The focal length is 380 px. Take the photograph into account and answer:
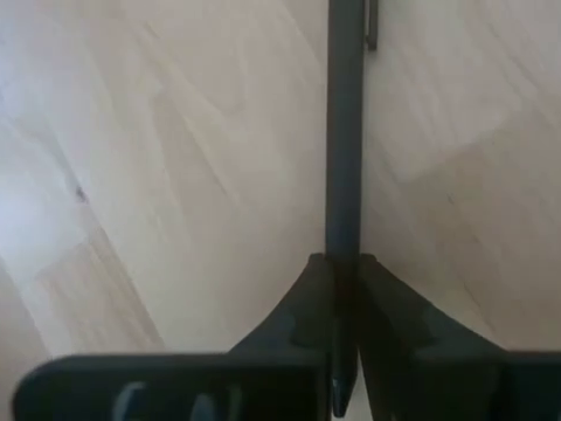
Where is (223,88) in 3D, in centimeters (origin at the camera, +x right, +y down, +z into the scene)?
(-1.7, -3.7, 11.5)

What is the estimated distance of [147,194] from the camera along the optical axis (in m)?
0.126

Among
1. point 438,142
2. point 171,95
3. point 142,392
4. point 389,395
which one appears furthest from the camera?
point 171,95

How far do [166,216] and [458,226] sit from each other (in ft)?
0.286

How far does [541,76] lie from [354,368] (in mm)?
89

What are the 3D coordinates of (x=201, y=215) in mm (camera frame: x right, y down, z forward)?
(-24, 2, 120)

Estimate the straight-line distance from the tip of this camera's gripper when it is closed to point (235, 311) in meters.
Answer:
0.038

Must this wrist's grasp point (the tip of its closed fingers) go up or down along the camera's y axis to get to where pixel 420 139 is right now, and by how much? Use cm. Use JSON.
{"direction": "up", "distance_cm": 3.7}

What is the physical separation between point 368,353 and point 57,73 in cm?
13.4

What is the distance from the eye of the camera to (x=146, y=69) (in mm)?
124

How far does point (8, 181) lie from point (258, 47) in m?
0.104

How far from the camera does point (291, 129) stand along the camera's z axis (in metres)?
0.109

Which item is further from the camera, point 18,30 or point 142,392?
point 18,30

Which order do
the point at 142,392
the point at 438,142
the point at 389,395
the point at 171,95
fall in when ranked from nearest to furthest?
the point at 142,392 → the point at 389,395 → the point at 438,142 → the point at 171,95

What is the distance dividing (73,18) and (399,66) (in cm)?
10.9

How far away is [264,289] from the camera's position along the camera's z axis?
0.114 m

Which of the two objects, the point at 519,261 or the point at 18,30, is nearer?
the point at 519,261

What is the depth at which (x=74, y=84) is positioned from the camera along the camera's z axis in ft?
0.436

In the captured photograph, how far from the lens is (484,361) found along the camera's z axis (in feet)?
0.133

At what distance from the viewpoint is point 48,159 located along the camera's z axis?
0.138 metres

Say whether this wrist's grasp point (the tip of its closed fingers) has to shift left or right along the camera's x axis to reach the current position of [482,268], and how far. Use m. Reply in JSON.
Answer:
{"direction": "right", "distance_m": 0.032}

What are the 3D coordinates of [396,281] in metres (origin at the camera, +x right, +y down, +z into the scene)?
(0.026, 0.016, 0.082)

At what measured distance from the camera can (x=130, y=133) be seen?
4.99 inches

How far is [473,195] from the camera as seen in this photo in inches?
3.70

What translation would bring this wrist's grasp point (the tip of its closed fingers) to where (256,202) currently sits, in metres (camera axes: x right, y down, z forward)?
(-0.027, -0.020, 0.006)

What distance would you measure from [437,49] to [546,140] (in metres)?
0.036

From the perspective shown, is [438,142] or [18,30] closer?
[438,142]
